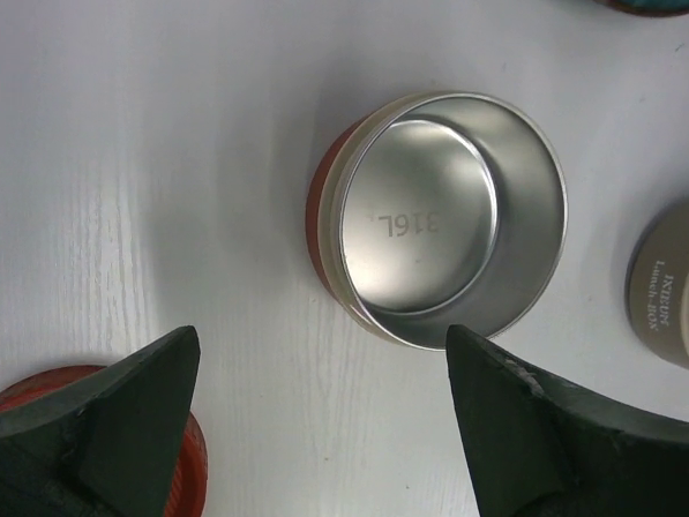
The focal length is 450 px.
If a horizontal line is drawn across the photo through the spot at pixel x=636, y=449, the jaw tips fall above it.
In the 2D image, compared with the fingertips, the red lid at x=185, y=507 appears lower.
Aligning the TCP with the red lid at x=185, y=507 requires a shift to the left.
